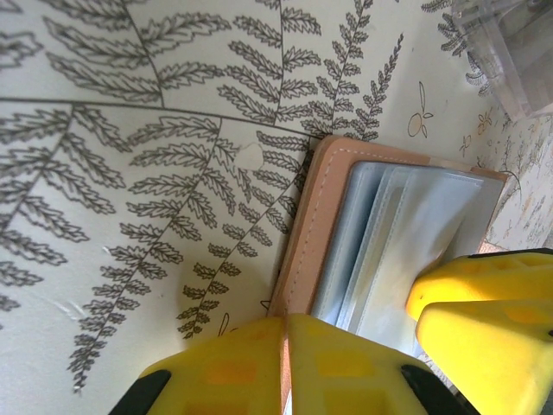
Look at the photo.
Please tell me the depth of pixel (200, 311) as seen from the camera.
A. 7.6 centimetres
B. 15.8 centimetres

A.

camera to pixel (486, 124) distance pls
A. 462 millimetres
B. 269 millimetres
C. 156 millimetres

C.

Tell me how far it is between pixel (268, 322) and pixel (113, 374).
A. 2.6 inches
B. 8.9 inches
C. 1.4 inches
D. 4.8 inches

C.

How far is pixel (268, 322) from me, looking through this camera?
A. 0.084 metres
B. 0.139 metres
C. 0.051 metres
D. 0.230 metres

A.

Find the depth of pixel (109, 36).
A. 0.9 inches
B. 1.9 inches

B.

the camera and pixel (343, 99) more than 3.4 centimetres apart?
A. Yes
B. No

A.

